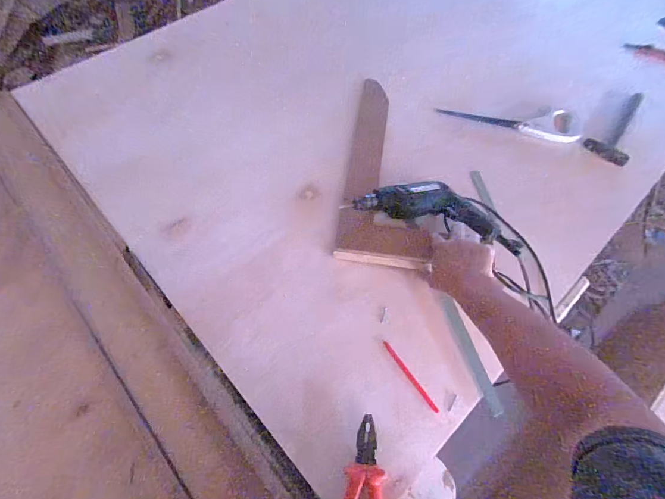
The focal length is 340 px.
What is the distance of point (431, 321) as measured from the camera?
0.604 meters

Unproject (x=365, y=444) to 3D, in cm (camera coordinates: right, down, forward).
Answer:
(4.8, 29.5, 50.9)

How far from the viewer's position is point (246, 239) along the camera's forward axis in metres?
0.698

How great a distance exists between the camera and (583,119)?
34.21 inches

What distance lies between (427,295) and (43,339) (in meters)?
0.573

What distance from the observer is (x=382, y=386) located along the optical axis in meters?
0.577

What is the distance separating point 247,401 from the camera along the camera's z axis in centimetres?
54.6

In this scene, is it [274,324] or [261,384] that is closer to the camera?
[261,384]

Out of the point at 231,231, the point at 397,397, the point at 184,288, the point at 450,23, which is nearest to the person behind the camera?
the point at 397,397

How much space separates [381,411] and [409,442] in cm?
6.1

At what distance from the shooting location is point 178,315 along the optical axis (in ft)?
1.970

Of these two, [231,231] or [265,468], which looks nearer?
[265,468]

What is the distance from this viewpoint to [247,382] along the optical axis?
0.566 metres

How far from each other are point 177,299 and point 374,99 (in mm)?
652

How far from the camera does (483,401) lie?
21.82 inches

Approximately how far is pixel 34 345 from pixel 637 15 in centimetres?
169.6

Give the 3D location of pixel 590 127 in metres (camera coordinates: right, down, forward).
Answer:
(0.620, -0.292, 0.862)

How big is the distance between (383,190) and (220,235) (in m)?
0.339

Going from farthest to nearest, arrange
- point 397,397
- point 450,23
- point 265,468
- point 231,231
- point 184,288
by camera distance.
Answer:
1. point 450,23
2. point 231,231
3. point 184,288
4. point 397,397
5. point 265,468

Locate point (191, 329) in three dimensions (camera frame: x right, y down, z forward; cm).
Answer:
(-25.2, 14.4, 59.6)

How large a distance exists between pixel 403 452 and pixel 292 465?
17.5 cm

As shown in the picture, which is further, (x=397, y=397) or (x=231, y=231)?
(x=231, y=231)

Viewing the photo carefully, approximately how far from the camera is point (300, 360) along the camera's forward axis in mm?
604
